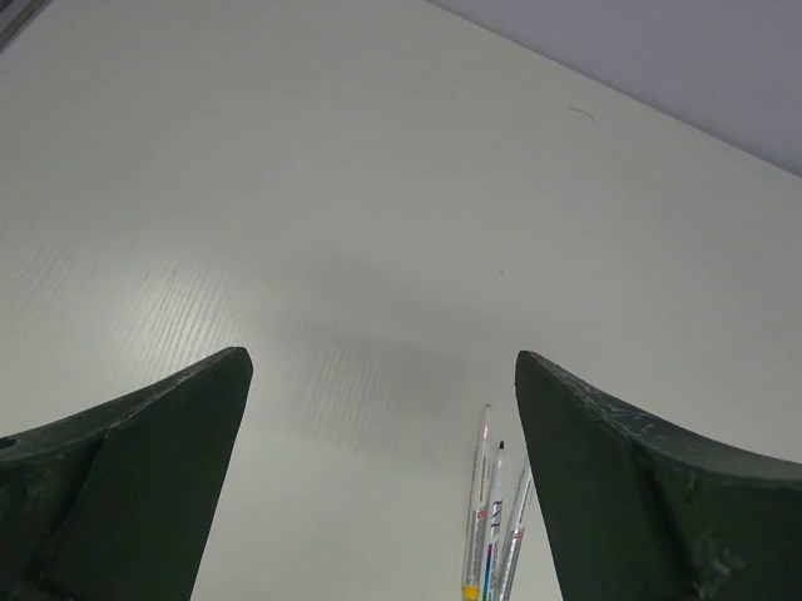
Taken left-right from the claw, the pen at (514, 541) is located 8cm right.
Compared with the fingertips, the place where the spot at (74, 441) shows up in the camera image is lower.
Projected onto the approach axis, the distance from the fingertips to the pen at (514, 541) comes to 1cm.
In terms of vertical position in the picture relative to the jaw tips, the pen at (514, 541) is further down.
